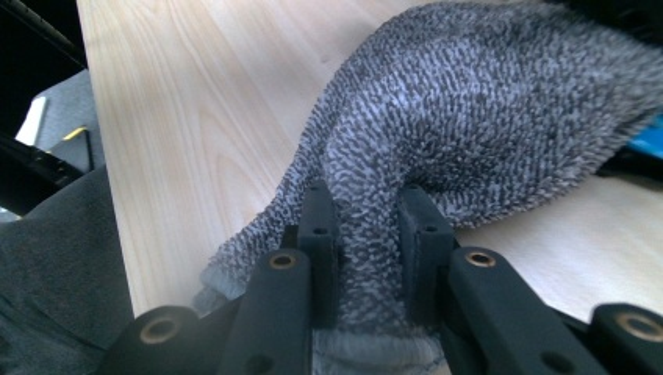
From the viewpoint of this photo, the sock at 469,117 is 90 millimeters away.
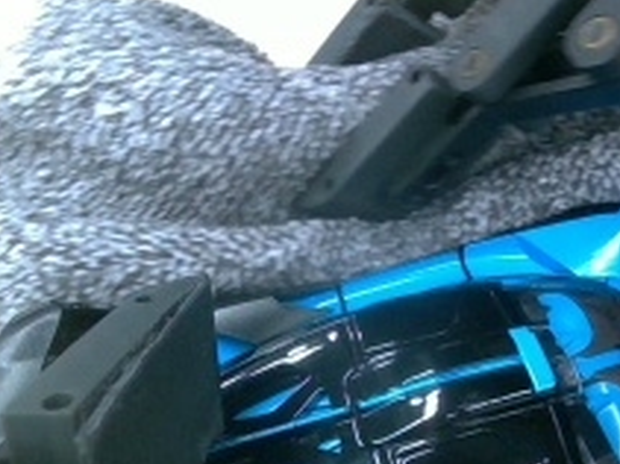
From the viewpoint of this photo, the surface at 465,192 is 129 millimeters away.
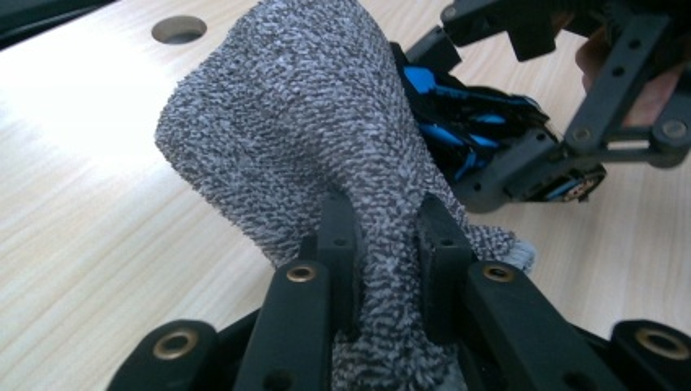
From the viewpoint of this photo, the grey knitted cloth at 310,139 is 93 millimeters away.
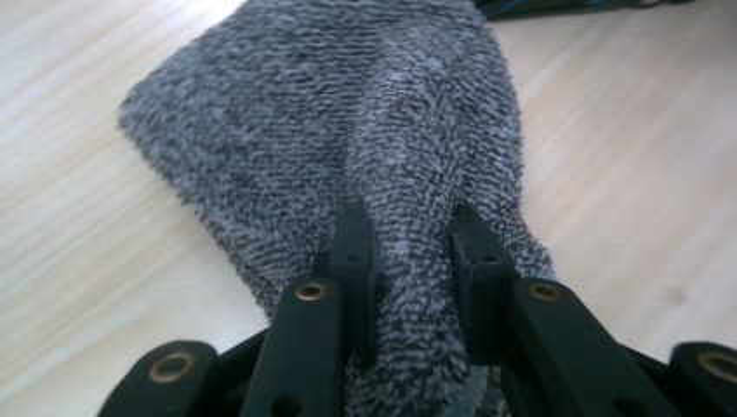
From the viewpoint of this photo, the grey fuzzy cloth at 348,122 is 95 millimeters away.
